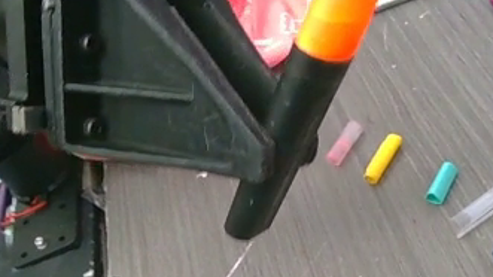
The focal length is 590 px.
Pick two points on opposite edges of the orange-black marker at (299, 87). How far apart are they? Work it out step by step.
Physical size ≈ 1.7 cm
Edges: (280, 79), (330, 102)
Size in the image = √((330 − 280)² + (102 − 79)²) = 55 px
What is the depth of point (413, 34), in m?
0.520
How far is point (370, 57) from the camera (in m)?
0.524
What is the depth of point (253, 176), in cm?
19.0
